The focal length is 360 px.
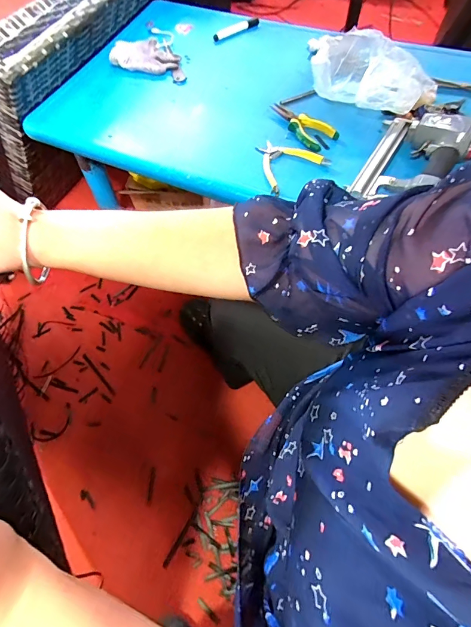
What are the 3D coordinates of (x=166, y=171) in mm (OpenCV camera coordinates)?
(-137, -283, 678)

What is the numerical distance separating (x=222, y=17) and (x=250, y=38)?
5.09 inches

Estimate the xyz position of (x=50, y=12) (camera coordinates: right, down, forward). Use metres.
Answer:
(-0.440, -0.717, 0.763)

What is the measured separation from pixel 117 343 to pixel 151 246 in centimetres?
84.2

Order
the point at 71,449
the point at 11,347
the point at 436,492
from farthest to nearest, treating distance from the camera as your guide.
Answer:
the point at 11,347 > the point at 71,449 > the point at 436,492

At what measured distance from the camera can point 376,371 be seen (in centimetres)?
29.0

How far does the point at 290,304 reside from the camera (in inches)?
13.62

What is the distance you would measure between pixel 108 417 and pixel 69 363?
0.692 feet

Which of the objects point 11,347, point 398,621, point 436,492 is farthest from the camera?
point 11,347

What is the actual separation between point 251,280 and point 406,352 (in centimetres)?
13.0

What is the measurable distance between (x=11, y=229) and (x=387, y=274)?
27.2 centimetres

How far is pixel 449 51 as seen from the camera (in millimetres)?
811

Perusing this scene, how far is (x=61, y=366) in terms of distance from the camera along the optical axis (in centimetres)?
106.3

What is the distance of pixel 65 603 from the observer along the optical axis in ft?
0.706

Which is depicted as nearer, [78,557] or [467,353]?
[467,353]

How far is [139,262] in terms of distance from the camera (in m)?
0.298

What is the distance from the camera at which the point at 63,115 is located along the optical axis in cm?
77.5

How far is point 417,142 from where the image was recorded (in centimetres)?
65.5

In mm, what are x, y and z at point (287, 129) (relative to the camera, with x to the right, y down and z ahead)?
(107, -384, 720)

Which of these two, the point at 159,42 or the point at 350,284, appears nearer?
the point at 350,284

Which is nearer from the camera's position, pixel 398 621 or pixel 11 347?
pixel 398 621

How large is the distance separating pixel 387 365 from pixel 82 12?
0.962 meters

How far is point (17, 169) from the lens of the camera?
0.947 m
